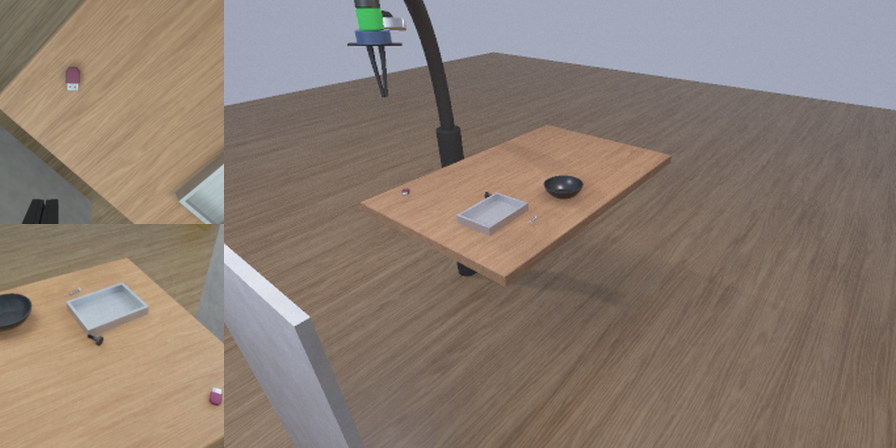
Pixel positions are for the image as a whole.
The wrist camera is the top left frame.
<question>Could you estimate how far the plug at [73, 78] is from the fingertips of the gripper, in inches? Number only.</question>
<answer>10.1</answer>
